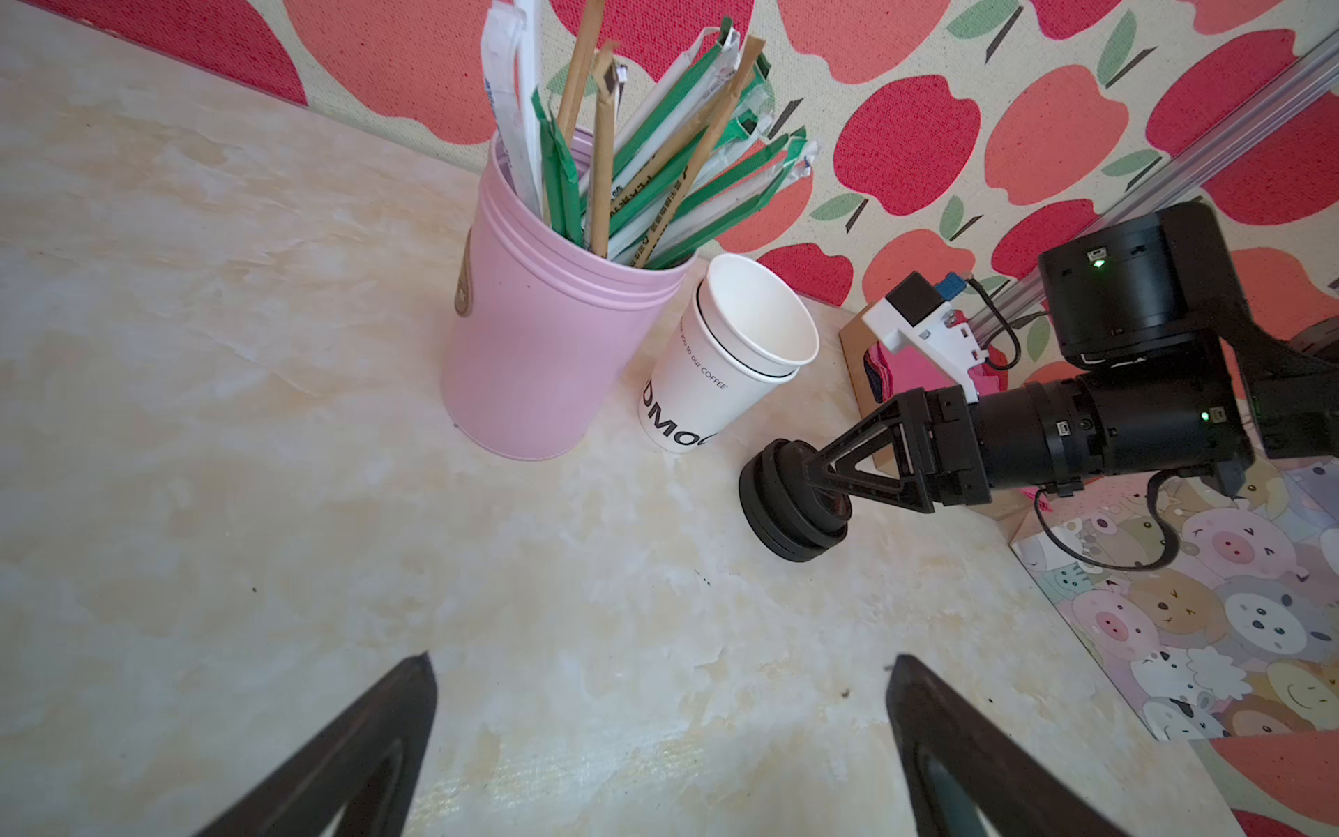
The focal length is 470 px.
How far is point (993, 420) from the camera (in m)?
0.279
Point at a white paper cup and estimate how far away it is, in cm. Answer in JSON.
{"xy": [755, 315], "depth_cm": 34.0}
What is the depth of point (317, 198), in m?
0.339
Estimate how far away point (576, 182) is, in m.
0.160
